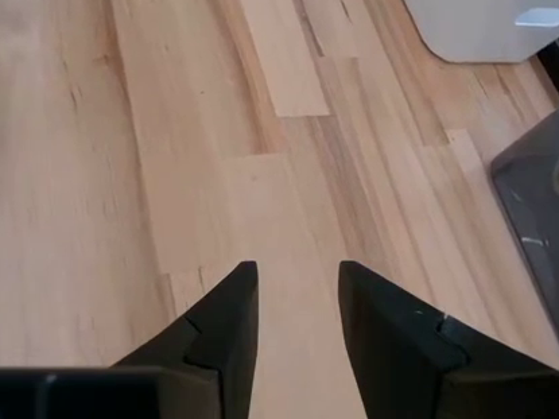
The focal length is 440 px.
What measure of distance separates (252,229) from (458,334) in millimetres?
190

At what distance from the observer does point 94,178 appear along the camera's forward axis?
0.234 m

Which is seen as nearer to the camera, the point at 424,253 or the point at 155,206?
the point at 155,206

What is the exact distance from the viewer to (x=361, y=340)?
9.0 cm

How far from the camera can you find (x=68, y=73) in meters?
0.253

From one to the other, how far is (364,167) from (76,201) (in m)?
0.182

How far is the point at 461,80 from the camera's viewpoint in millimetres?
373

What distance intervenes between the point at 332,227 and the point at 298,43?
0.478ft

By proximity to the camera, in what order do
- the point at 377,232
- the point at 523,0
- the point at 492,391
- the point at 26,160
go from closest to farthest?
the point at 492,391
the point at 26,160
the point at 377,232
the point at 523,0

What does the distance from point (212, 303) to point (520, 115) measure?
386 mm

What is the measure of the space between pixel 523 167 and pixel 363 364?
0.911ft

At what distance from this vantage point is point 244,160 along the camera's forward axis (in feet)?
0.888

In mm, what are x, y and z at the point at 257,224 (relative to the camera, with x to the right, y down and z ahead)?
(-13, 9, 257)

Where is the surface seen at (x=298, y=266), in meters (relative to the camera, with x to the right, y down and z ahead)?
(0.011, 0.033, 0.255)

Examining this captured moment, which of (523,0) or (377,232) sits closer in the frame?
(377,232)

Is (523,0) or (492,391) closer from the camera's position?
(492,391)

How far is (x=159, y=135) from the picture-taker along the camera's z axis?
0.258 meters

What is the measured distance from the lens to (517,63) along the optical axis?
40.9 centimetres

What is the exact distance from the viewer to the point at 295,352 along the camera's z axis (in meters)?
0.235

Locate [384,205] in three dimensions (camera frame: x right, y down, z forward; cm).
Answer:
(6.9, -0.3, 29.4)

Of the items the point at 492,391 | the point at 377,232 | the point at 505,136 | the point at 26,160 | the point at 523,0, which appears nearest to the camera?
the point at 492,391

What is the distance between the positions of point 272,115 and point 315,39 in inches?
3.37

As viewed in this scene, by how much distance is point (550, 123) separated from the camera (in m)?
0.291
